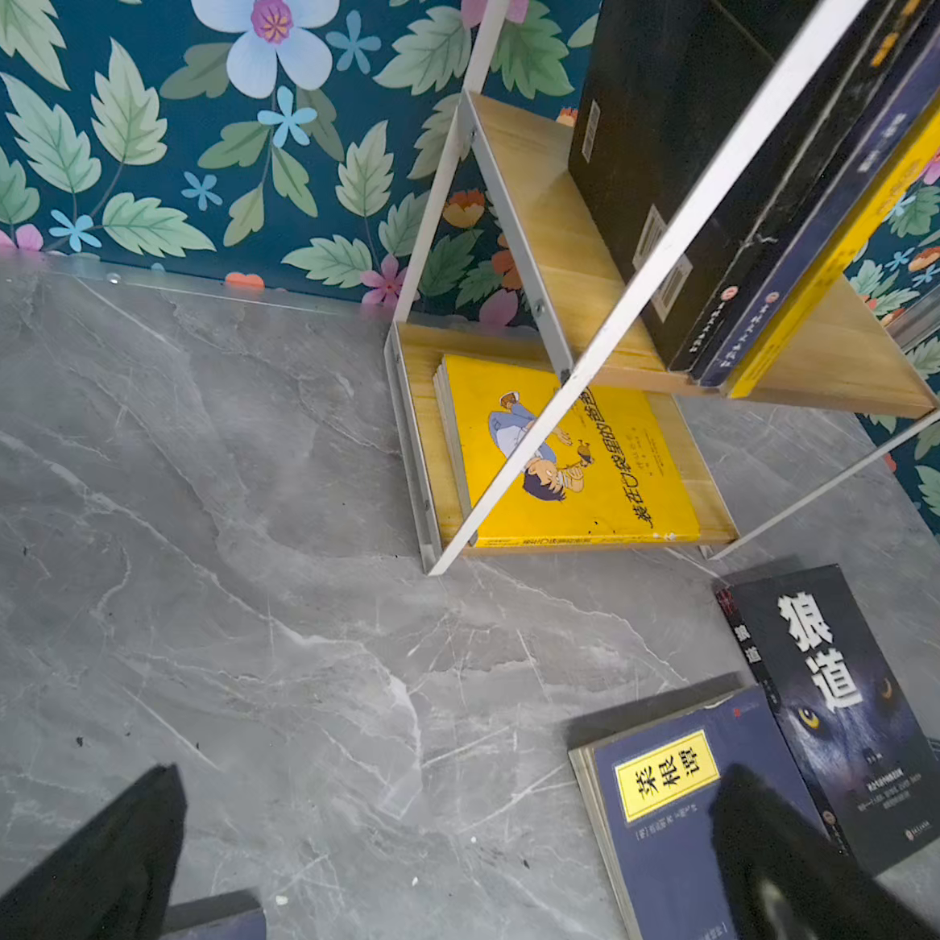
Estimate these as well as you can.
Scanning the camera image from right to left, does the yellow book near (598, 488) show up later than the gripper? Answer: No.
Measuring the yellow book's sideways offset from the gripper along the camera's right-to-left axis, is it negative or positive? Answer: Negative.
